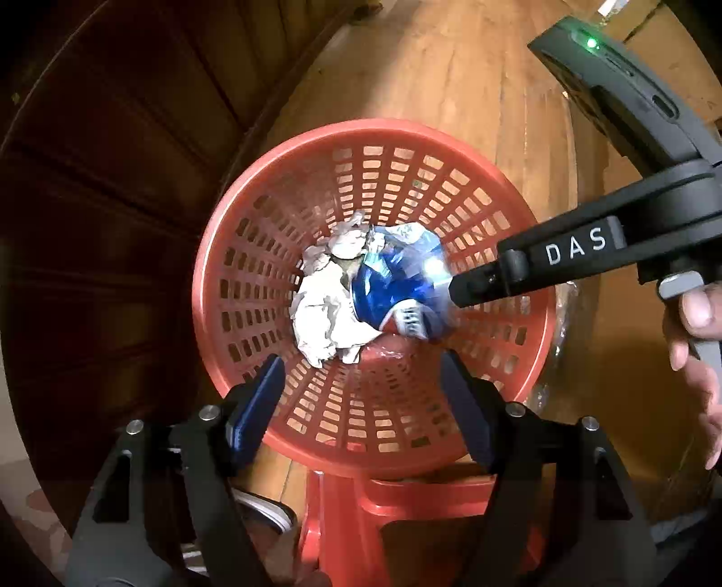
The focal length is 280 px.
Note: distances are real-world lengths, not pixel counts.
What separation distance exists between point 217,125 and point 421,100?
36.4 cm

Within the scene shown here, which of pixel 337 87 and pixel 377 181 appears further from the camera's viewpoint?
pixel 337 87

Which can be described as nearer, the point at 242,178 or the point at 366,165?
the point at 242,178

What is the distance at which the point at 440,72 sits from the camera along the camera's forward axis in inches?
16.51

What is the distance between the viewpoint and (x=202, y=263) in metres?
0.158

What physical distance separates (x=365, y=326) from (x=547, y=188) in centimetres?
43.1

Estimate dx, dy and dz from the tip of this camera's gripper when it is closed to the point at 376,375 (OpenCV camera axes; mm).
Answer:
(18, 63, 185)

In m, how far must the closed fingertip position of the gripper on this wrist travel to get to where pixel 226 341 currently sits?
0.102

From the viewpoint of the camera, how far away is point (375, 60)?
1.361 feet

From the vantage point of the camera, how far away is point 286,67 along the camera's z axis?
287 millimetres

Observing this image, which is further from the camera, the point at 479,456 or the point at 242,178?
the point at 242,178

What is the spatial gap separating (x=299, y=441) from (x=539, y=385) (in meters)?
0.444

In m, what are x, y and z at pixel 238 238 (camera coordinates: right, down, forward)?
(-0.088, -0.038, 0.183)

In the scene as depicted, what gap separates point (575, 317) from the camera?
37.1 cm

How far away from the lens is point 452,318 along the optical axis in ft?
0.930

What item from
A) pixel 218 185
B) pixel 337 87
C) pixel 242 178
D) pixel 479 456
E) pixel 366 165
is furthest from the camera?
pixel 337 87

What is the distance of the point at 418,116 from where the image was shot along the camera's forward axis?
0.410 meters

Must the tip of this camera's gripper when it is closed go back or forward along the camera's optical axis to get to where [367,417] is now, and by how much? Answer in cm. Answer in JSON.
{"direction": "forward", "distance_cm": 9.2}

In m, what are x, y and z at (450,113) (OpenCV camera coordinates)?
(0.163, -0.326, 0.414)

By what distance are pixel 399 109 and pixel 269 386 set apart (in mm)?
484

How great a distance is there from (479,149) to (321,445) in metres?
0.491

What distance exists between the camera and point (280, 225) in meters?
0.231

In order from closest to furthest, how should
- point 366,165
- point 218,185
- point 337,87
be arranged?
point 366,165 < point 218,185 < point 337,87

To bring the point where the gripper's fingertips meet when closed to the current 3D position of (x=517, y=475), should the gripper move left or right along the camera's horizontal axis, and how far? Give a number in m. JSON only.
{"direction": "right", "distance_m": 0.038}

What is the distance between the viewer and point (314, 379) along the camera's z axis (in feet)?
0.873

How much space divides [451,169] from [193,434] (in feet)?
0.701

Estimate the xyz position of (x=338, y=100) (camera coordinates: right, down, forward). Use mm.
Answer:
(-40, -338, 406)
